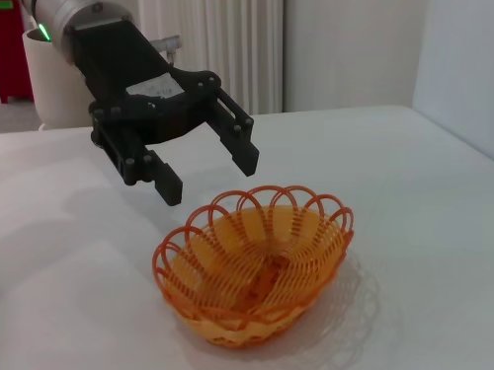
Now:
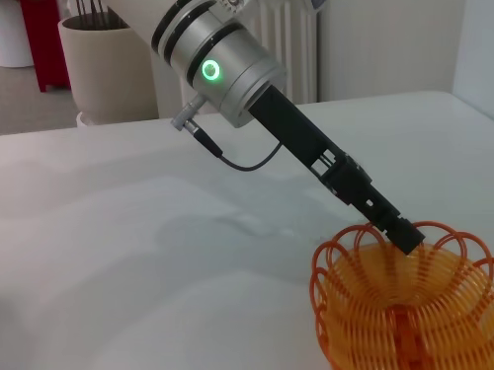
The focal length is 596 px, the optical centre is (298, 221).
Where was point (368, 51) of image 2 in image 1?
[332, 68]
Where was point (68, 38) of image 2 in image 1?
[32, 50]
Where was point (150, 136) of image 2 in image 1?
hidden
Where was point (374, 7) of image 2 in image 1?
[339, 26]
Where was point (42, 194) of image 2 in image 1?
[7, 192]
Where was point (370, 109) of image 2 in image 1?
[334, 119]
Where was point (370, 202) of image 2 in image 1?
moved
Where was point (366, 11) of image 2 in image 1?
[330, 29]
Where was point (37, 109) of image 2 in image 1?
out of view
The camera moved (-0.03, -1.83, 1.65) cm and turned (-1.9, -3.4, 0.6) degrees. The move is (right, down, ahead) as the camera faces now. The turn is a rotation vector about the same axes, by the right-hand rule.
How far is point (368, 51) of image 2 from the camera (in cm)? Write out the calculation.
Match in image 1: (332, 68)
Lens distortion: small
Without the rotation = (332, 68) rotated by (1.9, 3.4, -0.6) degrees = (366, 45)
Parallax in y = 45 − 51 = -6 px, too small to triangulate
Estimated depth ≈ 129.3 cm
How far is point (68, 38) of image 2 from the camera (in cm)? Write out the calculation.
Match in image 1: (32, 50)
Lens distortion: small
Without the rotation = (32, 50) rotated by (1.9, 3.4, -0.6) degrees = (69, 35)
Parallax in y = 35 − 38 = -3 px, too small to triangulate
Estimated depth ≈ 205.3 cm
